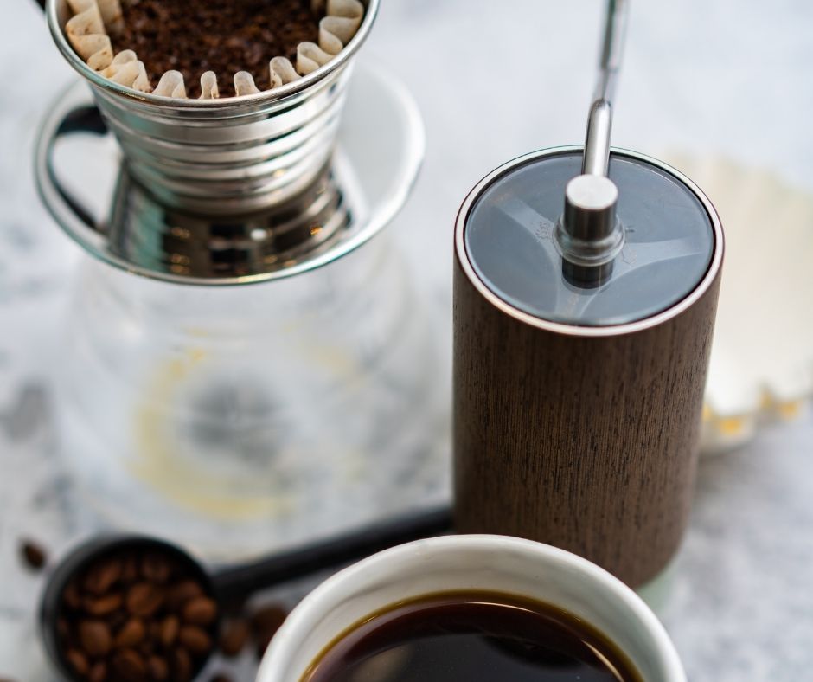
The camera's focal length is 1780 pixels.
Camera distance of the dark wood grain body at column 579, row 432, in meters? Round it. About 0.35m from the camera.
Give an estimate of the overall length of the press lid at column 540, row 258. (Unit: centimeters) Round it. It comes to about 5cm.
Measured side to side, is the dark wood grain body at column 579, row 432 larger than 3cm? yep
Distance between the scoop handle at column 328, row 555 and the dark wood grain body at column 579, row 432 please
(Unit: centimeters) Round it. approx 12cm
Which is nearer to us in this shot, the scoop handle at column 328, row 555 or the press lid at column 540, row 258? The press lid is the nearer one.
